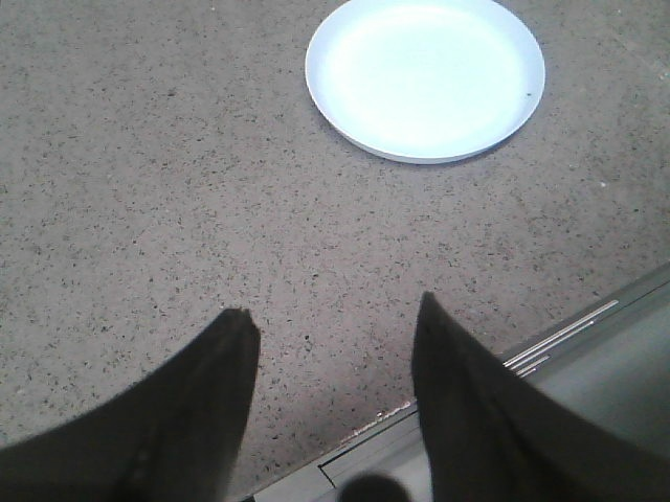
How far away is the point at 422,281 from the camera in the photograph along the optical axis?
1.088ft

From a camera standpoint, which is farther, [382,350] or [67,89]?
[67,89]

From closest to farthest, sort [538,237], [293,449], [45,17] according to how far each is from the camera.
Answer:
[293,449] → [538,237] → [45,17]

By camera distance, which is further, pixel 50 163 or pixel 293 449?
pixel 50 163

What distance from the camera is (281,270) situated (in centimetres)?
33.9

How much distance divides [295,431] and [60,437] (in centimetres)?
23.9

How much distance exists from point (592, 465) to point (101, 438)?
0.06 m

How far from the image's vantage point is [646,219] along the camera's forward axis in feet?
1.14

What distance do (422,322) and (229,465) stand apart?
0.05 m

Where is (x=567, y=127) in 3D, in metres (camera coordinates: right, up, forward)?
(0.174, 0.075, 0.387)

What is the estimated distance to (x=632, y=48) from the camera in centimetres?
42.3

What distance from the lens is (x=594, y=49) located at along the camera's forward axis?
0.42 meters

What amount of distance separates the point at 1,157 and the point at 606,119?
0.46 m

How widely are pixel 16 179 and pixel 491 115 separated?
35.7 cm

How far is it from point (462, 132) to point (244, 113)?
169 mm

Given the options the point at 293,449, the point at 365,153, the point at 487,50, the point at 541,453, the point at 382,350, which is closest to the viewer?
the point at 541,453

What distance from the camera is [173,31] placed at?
17.85 inches

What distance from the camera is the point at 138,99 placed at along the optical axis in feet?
1.37

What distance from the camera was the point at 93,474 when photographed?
0.198 feet

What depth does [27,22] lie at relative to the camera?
1.532ft

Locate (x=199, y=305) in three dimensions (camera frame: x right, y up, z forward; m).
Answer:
(-0.087, -0.050, 0.329)

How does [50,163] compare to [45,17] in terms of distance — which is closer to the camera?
[50,163]

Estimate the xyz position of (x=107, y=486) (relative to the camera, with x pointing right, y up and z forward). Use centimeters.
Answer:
(-2.6, -2.9, 5.9)
